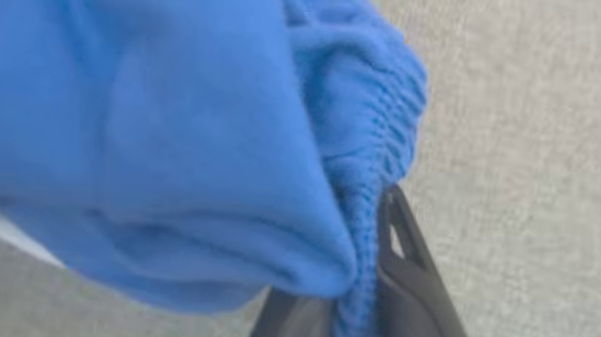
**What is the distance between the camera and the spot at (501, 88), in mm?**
I'd estimate 160 mm.

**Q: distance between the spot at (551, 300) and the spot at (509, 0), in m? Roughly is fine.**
Roughly 0.10 m in a straight line.

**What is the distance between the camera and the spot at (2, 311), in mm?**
That's 136 mm.

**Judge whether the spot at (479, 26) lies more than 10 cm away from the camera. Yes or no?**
yes

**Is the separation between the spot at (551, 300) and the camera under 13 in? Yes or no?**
yes

